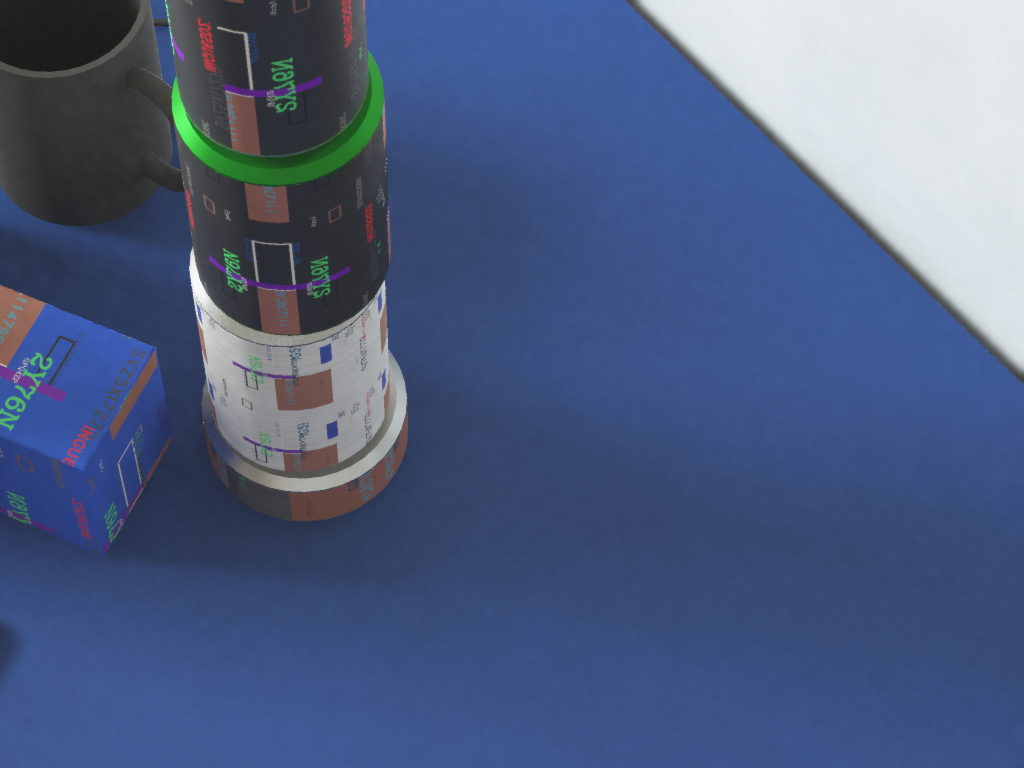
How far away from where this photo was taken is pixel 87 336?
46.07 inches

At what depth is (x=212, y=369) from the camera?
1.144m

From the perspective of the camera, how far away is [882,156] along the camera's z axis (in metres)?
1.257

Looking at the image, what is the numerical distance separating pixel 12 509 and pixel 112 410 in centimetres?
8.4

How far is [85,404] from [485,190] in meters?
0.233

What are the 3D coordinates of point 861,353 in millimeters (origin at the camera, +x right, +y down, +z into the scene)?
(151, -13, 1261)

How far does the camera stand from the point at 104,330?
1172 millimetres

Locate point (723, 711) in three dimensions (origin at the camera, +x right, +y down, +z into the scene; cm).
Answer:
(8.5, 13.2, 117.8)

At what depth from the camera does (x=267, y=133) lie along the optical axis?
0.983 meters

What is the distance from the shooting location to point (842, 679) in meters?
1.185

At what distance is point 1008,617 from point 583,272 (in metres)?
0.239

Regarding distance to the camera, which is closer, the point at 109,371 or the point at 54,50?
the point at 109,371

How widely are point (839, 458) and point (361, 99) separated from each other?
32.7cm

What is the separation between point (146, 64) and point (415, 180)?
0.141 m

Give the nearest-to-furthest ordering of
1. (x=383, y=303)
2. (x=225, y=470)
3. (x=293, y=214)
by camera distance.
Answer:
1. (x=293, y=214)
2. (x=383, y=303)
3. (x=225, y=470)

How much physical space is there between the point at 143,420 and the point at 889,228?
34.3 cm

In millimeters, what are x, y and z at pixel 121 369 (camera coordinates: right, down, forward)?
(-156, -6, 1163)

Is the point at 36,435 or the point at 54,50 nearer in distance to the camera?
the point at 36,435

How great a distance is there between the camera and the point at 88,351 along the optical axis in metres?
1.167

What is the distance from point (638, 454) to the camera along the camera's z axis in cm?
123.5

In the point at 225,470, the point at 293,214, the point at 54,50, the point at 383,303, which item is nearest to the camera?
the point at 293,214

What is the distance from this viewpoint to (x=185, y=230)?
1.287 m

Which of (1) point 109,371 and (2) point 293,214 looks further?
(1) point 109,371
